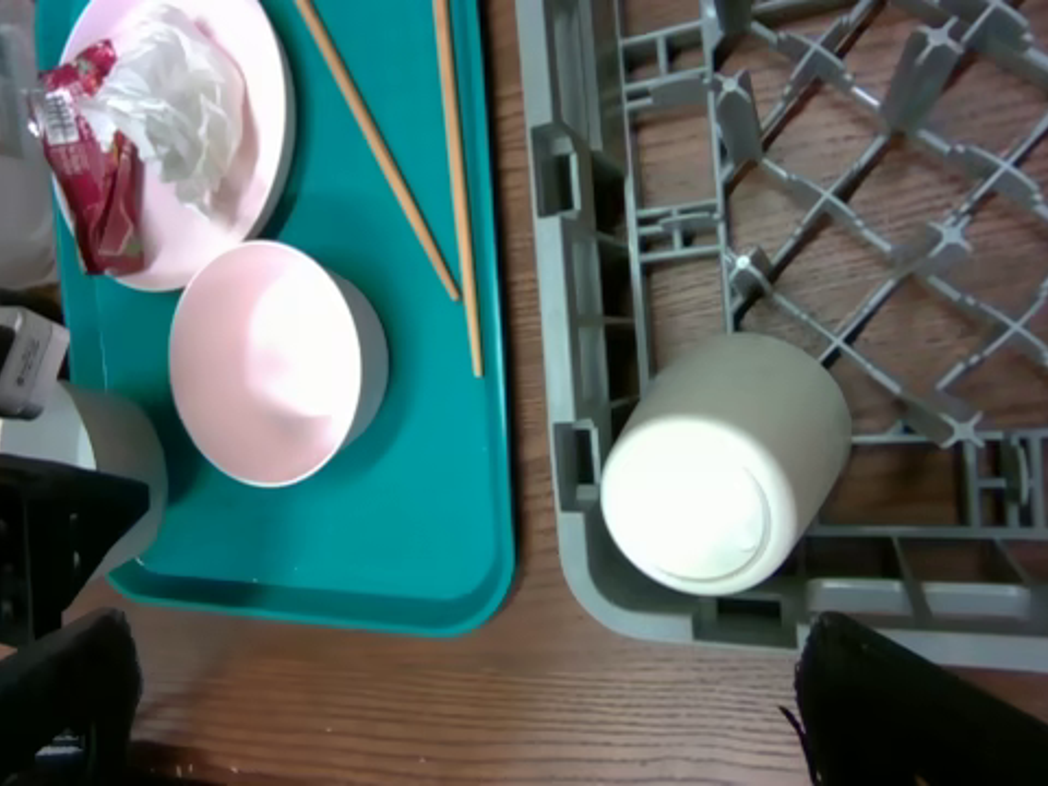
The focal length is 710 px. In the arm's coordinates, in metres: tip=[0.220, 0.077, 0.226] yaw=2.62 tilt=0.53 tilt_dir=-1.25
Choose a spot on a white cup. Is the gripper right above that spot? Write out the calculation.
White cup: at (721, 492)
Spot straight below the gripper: (638, 478)
Gap right in the image ≈ 0.024 m
Gap up in the image ≈ -0.001 m
Image right, in the arm's axes = (cos(yaw), sin(yaw)) = (cos(2.62), sin(2.62)) = (-0.867, 0.498)
Image up, in the arm's axes = (-sin(yaw), cos(yaw)) = (-0.498, -0.867)
Move = gap right × image right + gap up × image up = 0.024 × (-0.867, 0.498) + (-0.001) × (-0.498, -0.867) = (-0.020, 0.013) m
Target = tip + move = (0.220, 0.077) + (-0.020, 0.013) = (0.200, 0.090) m
Length of the move = √((-0.020)² + 0.013²) = 0.024 m
Lined up (within 0.02 m)? 0.024 ≥ 0.02, so no
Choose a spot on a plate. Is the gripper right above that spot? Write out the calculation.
Plate: at (221, 208)
Spot straight below the gripper: (638, 478)
Gap right in the image ≈ -0.254 m
Gap up in the image ≈ 0.111 m
Image right, in the arm's axes = (cos(yaw), sin(yaw)) = (cos(2.62), sin(2.62)) = (-0.867, 0.498)
Image up, in the arm's axes = (-sin(yaw), cos(yaw)) = (-0.498, -0.867)
Move = gap right × image right + gap up × image up = -0.254 × (-0.867, 0.498) + 0.111 × (-0.498, -0.867) = (0.165, -0.223) m
Target = tip + move = (0.220, 0.077) + (0.165, -0.223) = (0.385, -0.146) m
Length of the move = √(0.165² + (-0.223)²) = 0.277 m
Lined up (within 0.02 m)? 0.277 ≥ 0.02, so no
